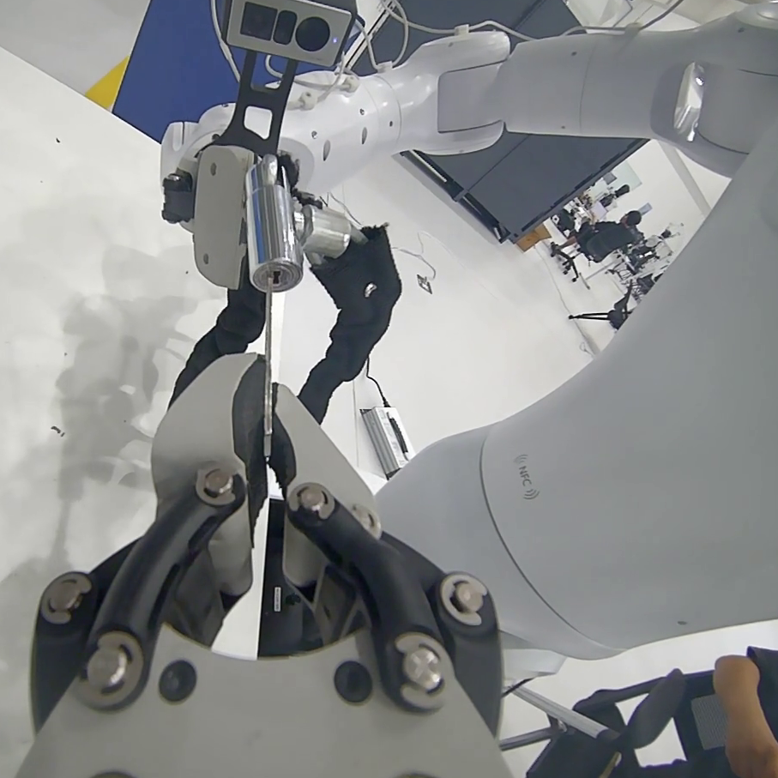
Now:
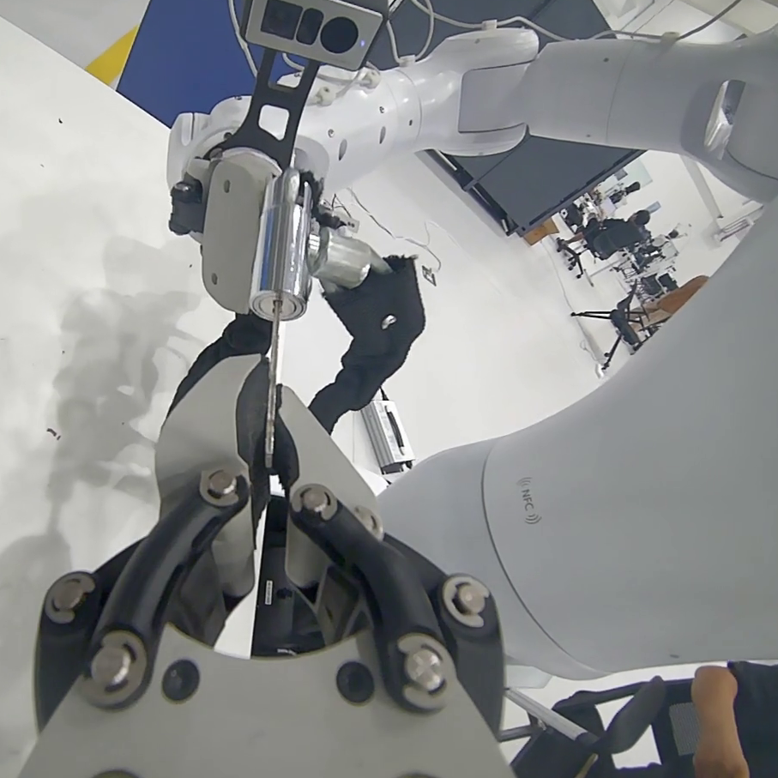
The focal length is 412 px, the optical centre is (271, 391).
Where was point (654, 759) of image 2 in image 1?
[679, 755]
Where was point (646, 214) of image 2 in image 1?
[637, 214]
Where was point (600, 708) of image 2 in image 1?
[620, 705]
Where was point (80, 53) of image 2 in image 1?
[77, 81]
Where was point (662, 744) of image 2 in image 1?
[686, 740]
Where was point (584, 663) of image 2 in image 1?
[596, 640]
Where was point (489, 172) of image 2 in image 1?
[478, 182]
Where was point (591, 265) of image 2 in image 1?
[586, 268]
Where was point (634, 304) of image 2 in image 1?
[631, 305]
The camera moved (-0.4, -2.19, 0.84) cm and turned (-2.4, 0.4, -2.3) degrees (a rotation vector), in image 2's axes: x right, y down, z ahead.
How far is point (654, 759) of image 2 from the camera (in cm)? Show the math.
Same point in image 1: (679, 755)
Lens distortion: too large to triangulate
Depth by eye: about 76.0 cm
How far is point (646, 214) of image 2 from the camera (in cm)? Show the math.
Same point in image 1: (637, 214)
Lens distortion: too large to triangulate
Depth by eye: about 436.7 cm
